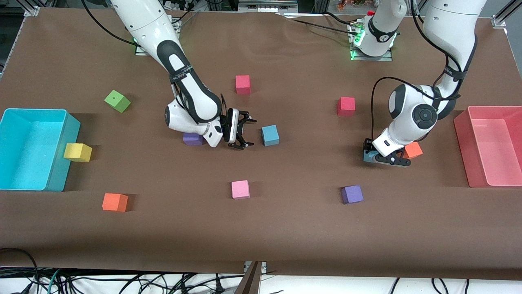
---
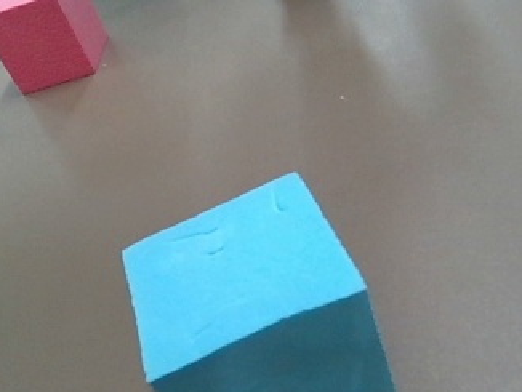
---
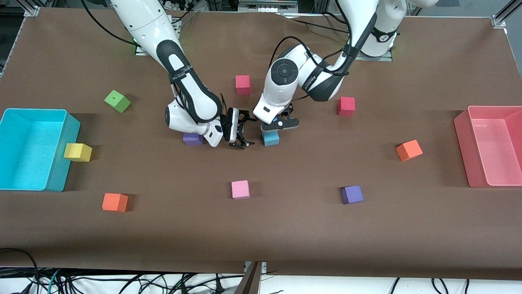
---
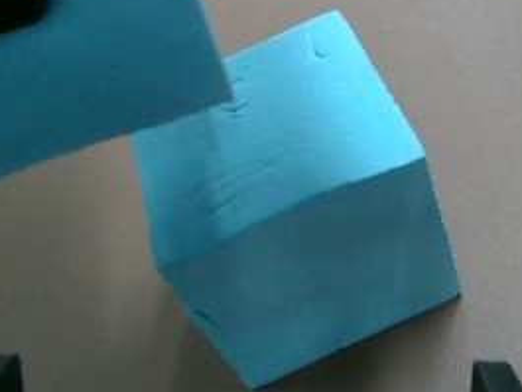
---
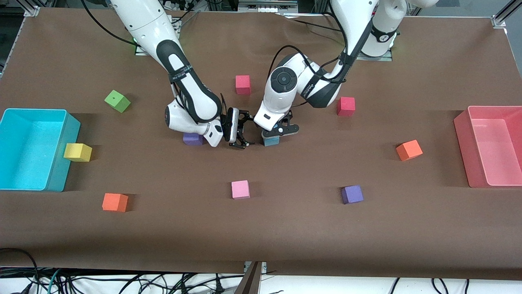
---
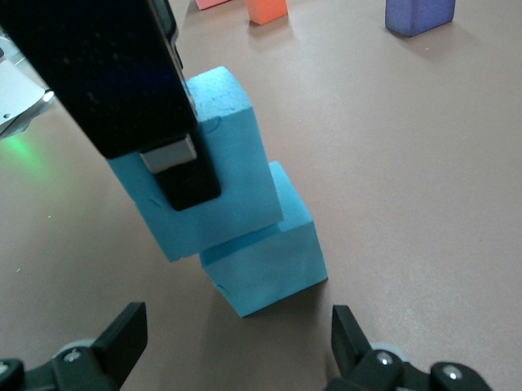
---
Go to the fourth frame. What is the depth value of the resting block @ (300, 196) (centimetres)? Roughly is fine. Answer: Approx. 17 centimeters.
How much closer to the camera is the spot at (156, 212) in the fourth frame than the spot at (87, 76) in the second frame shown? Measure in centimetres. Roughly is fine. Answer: 28 centimeters.
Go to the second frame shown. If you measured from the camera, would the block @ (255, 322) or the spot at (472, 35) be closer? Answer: The block @ (255, 322).
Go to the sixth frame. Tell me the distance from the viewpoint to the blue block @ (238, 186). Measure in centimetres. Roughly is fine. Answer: Approx. 14 centimeters.
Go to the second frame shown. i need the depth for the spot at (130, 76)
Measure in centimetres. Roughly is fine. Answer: Approx. 44 centimeters.
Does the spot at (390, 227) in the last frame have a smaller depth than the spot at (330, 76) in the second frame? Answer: Yep.
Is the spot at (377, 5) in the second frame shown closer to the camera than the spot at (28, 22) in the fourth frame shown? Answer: Nope.
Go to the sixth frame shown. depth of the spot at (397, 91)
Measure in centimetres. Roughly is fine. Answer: Approx. 33 centimeters.
